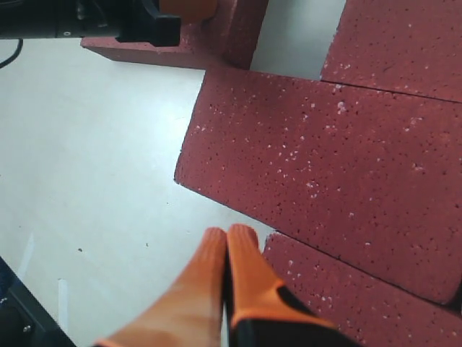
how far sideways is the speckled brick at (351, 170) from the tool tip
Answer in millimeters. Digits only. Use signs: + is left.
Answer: -86
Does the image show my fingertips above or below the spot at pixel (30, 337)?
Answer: above
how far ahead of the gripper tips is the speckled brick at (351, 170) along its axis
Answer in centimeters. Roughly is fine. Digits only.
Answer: 13
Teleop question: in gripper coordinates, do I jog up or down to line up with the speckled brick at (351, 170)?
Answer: down
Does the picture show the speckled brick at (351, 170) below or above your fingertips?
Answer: above
